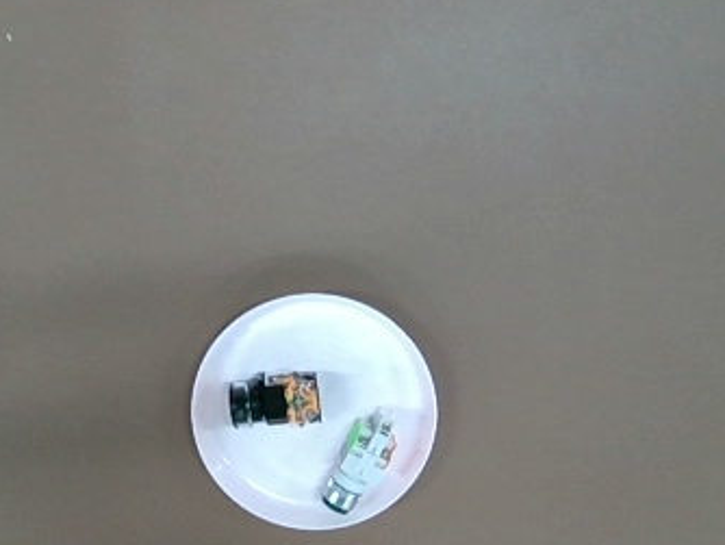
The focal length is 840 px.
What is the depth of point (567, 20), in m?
0.598
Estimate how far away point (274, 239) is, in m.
0.631
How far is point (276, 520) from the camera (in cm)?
64.5
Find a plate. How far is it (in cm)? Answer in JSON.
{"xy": [272, 470], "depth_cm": 65.3}
